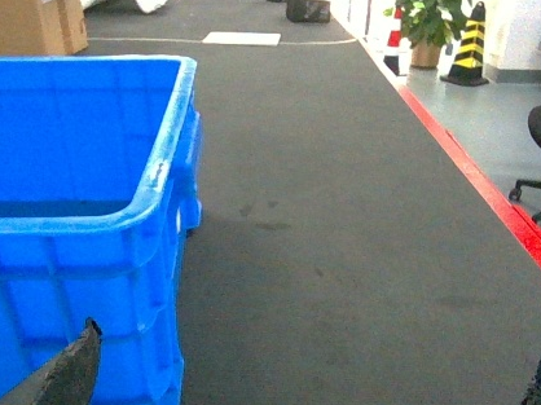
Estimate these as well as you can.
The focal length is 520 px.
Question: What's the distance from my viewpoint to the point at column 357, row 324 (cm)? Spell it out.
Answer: forty-three centimetres

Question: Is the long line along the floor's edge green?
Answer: No, the line is red.

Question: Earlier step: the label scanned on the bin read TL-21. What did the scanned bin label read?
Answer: The scanned bin label read TL-21.

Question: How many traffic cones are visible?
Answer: Two cones

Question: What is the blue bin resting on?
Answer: The blue bin is on the dark grey surface.

